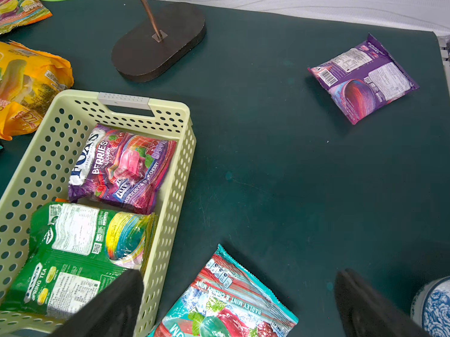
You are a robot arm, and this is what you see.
Looking at the pale yellow-green basket at column 1, row 244 and the purple bag at column 363, row 77, the one lying closer to the gripper's fingertips is the pale yellow-green basket.
The pale yellow-green basket at column 1, row 244, compared to the teal-and-red candy bag at column 227, row 314, appears on the left side in the image.
the purple bag at column 363, row 77 is the destination; in depth from the camera, the teal-and-red candy bag at column 227, row 314 goes farther
Vertical direction in the photo, the pale yellow-green basket at column 1, row 244 to the teal-and-red candy bag at column 227, row 314: down.
